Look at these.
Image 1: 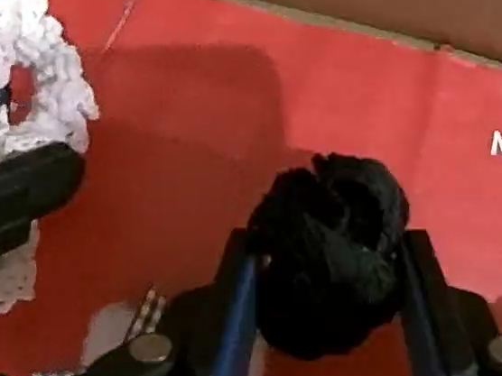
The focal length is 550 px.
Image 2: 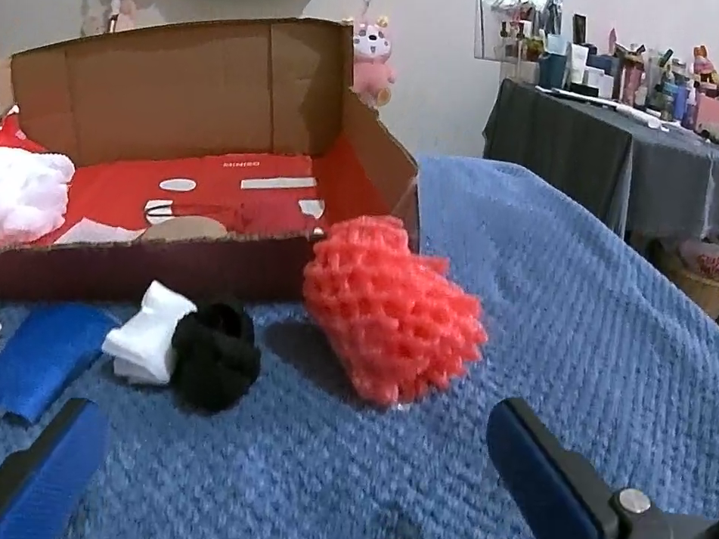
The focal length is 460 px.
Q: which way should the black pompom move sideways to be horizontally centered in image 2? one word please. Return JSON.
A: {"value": "right"}
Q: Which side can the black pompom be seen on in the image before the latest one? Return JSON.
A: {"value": "right"}
